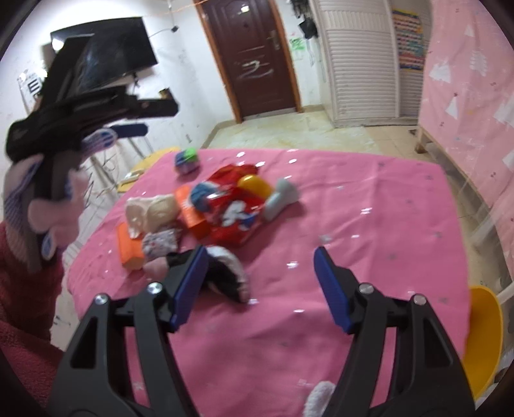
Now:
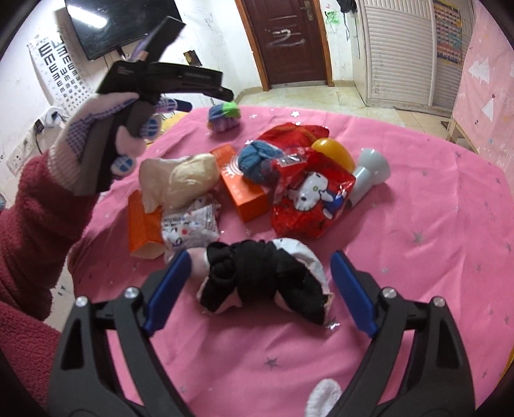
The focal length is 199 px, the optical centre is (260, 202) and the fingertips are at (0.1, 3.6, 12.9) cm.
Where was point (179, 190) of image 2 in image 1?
[153, 221]
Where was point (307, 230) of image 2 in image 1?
[231, 240]
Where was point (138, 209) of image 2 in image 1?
[126, 236]
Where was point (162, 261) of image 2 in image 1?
[143, 270]
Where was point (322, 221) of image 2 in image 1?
[239, 233]
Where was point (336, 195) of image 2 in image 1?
[249, 215]
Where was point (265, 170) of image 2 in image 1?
[204, 203]
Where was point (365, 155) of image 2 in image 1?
[279, 183]
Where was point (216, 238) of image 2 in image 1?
[174, 250]
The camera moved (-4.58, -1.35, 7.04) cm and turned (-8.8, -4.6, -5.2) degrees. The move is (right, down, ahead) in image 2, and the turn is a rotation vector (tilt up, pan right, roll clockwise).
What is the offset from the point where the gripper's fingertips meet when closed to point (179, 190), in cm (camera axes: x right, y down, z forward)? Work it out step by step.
In image 1: (153, 221)
Lens distortion: too large to triangulate
Estimated depth ≈ 15.0 cm
Right of the camera ≈ -6.5 cm
Down from the camera ≈ -1.0 cm
Offset = (right, down, depth) - fingertips = (-6.5, -1.0, 15.0) - (0.1, 3.6, 12.9) = (-6.6, -4.6, 2.1) cm
Would the fingertips close on that exact spot? no
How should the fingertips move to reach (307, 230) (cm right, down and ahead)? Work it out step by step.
In image 1: (231, 240)
Lens distortion: small
Without the rotation = (231, 240) rotated by (8.8, 4.6, 5.2) degrees = (246, 207)
Disparity in x = 246 - 307 = -61 px
Pixels from centre = 246 - 260 = -14 px
Depth = (focal length × move right - pixels from centre × move ahead) / disparity = (199 × (-4.58) - (-14) × 7.04) / (-61) = (-911.42 - (-98.56)) / (-61) = -812.86 / (-61) = 13.3 cm
Right of the camera ≈ 3.3 cm
Down from the camera ≈ 1.9 cm
Offset = (right, down, depth) - fingertips = (3.3, 1.9, 13.3) - (0.1, 3.6, 12.9) = (3.2, -1.7, 0.4) cm
Would the fingertips close on that exact spot? maybe
